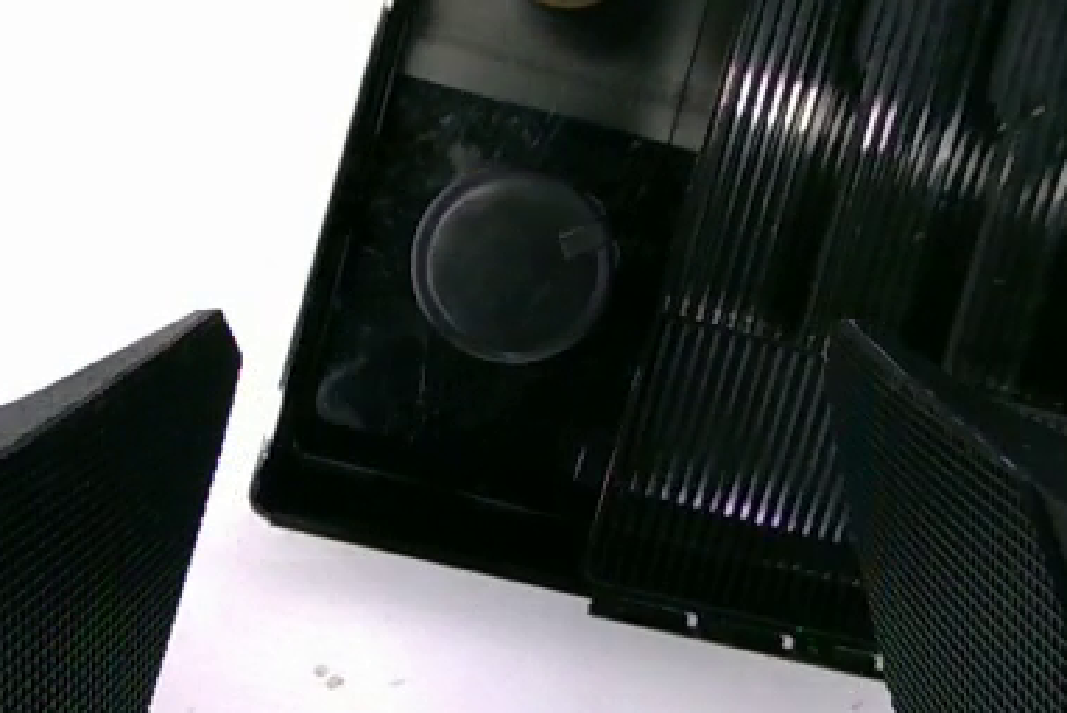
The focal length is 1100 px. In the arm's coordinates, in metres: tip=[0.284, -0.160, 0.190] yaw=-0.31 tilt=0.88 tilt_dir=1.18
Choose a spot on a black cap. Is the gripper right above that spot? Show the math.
Black cap: at (512, 255)
Spot straight below the gripper: (508, 296)
Gap right in the picture ≈ 0.000 m
Gap up in the picture ≈ 0.009 m
Picture right, in the arm's axes = (cos(yaw), sin(yaw)) = (cos(-0.31), sin(-0.31)) = (0.952, -0.305)
Picture up, in the arm's axes = (-sin(yaw), cos(yaw)) = (0.305, 0.952)
Move = gap right × picture right + gap up × picture up = 0.000 × (0.952, -0.305) + 0.009 × (0.305, 0.952) = (0.003, 0.009) m
Target = tip + move = (0.284, -0.160) + (0.003, 0.009) = (0.287, -0.151) m
Length of the move = √(0.003² + 0.009²) = 0.009 m
Lined up (within 0.02 m)? 0.009 < 0.02, so yes
